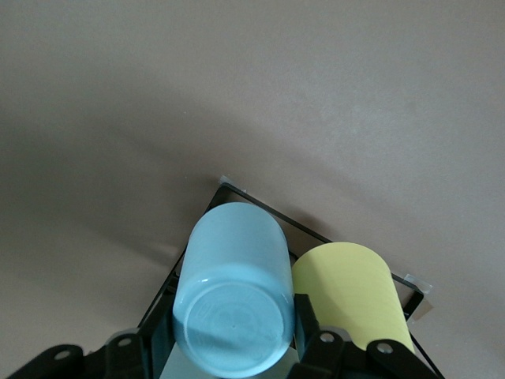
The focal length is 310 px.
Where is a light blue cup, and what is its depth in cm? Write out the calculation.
Location: (233, 309)
Endpoints: (177, 290), (292, 290)
Apparent size = 292 - 177 = 115 px
Real size ≈ 5.3 cm
Distance = focal length · real size / apparent size = 310 · 5.3 / 115 = 14.3 cm
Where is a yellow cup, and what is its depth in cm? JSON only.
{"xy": [346, 279], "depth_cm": 19.2}
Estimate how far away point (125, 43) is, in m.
0.260
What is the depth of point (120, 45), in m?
0.260
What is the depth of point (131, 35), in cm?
25.8
